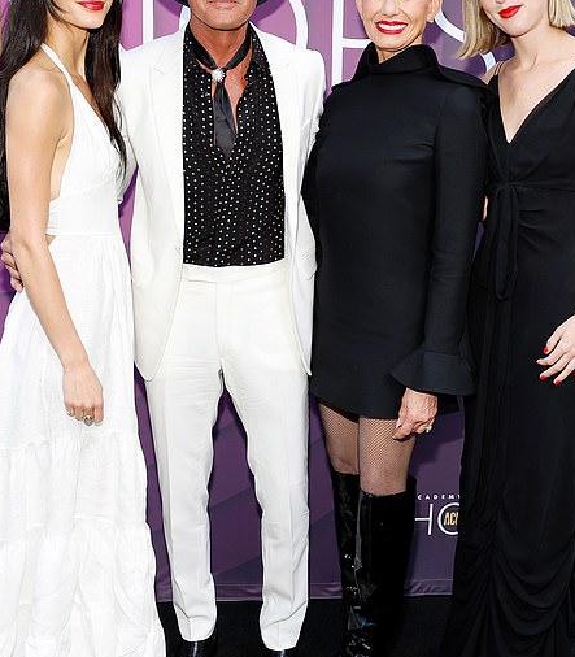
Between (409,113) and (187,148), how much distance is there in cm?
54

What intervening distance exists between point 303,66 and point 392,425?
2.99 feet

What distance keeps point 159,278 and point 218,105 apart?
17.5 inches

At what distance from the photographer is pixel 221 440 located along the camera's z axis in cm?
338

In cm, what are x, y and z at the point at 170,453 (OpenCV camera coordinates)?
(-30, 32, 266)

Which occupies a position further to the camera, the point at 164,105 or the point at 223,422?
the point at 223,422

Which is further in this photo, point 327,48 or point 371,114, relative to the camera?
point 327,48

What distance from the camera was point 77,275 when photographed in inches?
92.1

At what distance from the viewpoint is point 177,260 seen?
97.7 inches

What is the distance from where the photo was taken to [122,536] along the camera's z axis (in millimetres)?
2451

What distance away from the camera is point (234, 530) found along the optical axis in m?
3.44

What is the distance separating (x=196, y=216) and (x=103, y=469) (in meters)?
0.64

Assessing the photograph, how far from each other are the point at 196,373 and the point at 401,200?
68 cm

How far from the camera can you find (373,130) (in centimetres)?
239

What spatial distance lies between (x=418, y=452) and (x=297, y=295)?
1075 millimetres

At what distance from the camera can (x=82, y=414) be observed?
2304mm

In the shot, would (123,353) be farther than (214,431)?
No

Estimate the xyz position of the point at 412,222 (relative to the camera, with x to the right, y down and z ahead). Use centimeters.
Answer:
(29, -24, 238)

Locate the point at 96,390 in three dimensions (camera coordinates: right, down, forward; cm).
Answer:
(-43, 14, 229)

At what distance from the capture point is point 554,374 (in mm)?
2443

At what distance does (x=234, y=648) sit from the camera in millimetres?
3070
